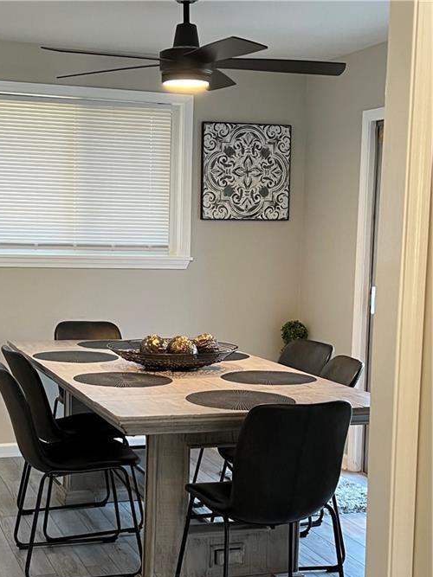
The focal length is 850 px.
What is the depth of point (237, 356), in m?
4.48
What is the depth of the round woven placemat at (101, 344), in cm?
468.8
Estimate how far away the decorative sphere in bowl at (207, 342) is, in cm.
400.8
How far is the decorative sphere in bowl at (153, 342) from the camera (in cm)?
387.3
